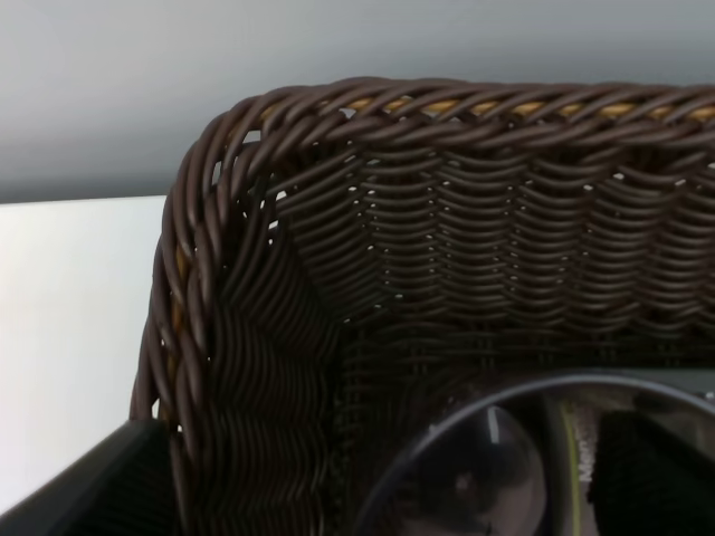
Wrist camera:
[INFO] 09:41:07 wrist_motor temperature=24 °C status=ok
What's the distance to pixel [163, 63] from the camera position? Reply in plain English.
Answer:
About 22.0cm.
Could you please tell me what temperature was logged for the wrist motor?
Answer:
The logged wrist motor temperature was 24 °C.
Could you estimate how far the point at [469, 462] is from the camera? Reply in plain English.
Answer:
19.3cm or so.
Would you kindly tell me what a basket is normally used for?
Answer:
A basket is normally used for holding, storing or carrying things.
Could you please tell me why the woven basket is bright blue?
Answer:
The woven basket is actually dark brown, not bright blue.
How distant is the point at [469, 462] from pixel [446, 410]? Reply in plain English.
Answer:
roughly 1.7cm
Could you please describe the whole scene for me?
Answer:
A woven container with a braided rim stands on a pale surface in front of a plain grey background. A clear, rounded object with a curved edge is partly visible at the lower right. Dark, blurry shapes, probably parts of the gripper, appear in the bottom corners.
